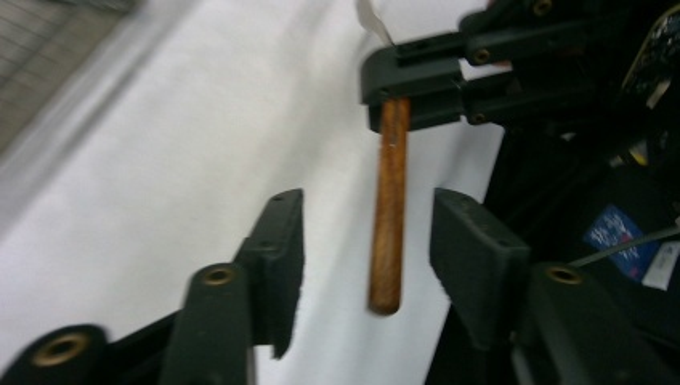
Between pixel (x=60, y=117) and pixel (x=491, y=106), the one closer to the camera is pixel (x=491, y=106).
Pixel (x=530, y=190) lies at roughly two hundred eighty-three millimetres from the camera.
Seen from the camera, pixel (x=361, y=355) lies at a depth of one hundred seventy-six millimetres.
The vector from pixel (x=533, y=320) to pixel (x=60, y=117) has a length of two hundred thirty millimetres.
Pixel (x=566, y=28) appears at a camera distance of one hundred nineteen millimetres.
